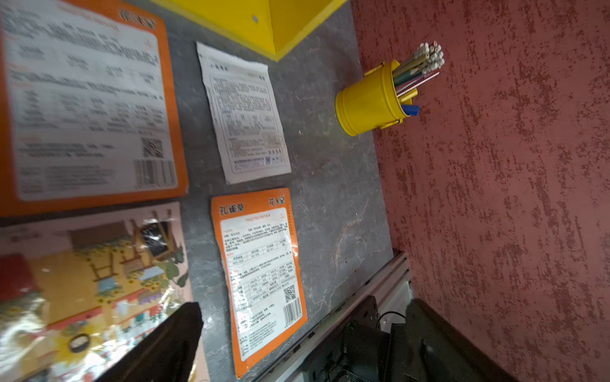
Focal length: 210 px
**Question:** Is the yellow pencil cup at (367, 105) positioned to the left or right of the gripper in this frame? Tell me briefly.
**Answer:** To center on the yellow pencil cup at (367, 105), the arm must translate right.

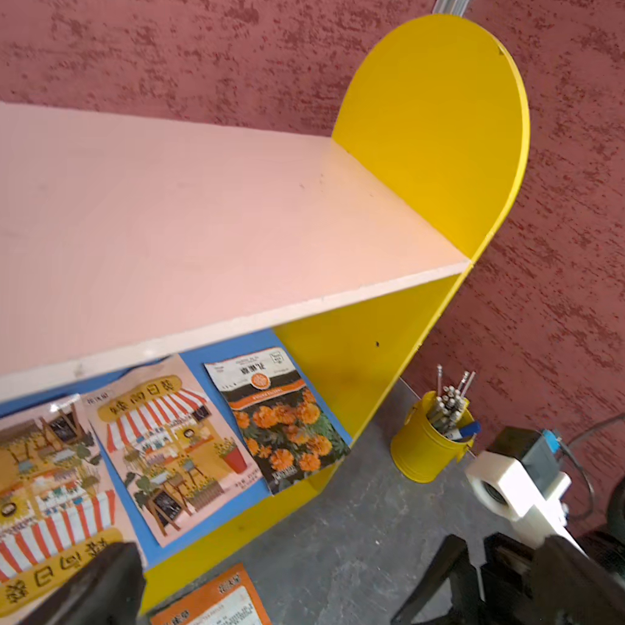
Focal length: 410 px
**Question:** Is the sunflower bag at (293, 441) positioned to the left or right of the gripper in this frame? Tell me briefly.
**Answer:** To center on the sunflower bag at (293, 441), the arm must translate left.

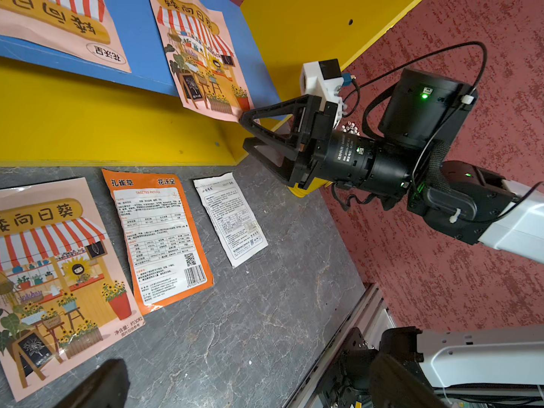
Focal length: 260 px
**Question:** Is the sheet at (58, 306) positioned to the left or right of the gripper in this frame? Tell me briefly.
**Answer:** To center on the sheet at (58, 306), the arm must translate left.

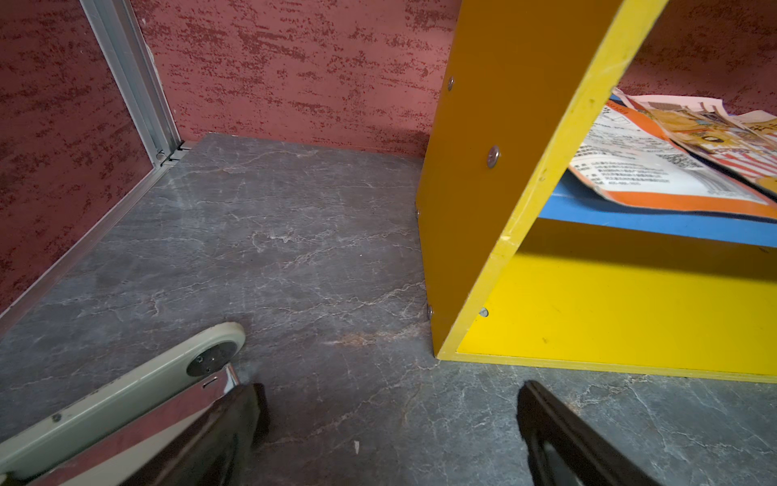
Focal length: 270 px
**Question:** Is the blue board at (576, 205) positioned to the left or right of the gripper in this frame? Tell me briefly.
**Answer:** To center on the blue board at (576, 205), the arm must translate right.

